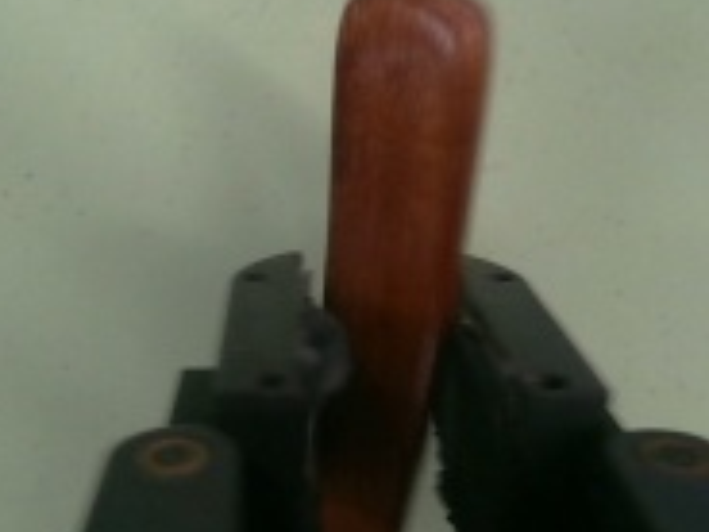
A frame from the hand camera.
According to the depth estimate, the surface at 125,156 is 5 in from the camera.
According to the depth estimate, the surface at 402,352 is 4 in from the camera.
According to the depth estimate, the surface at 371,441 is 4 in from the camera.
